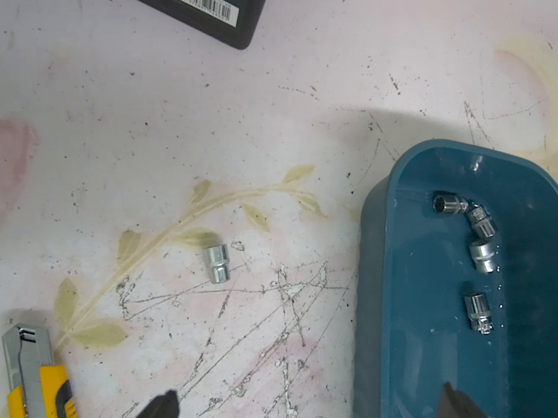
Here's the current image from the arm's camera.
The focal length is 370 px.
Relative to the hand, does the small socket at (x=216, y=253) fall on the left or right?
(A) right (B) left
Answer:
B
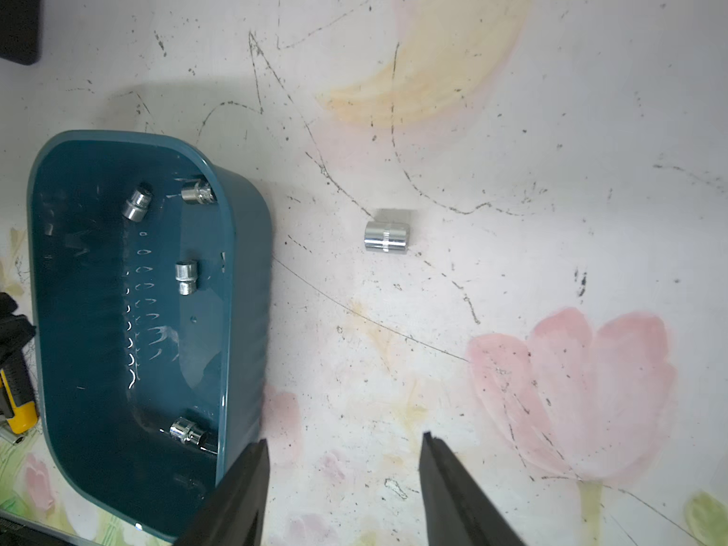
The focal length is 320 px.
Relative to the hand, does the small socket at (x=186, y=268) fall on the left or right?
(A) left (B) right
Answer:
A
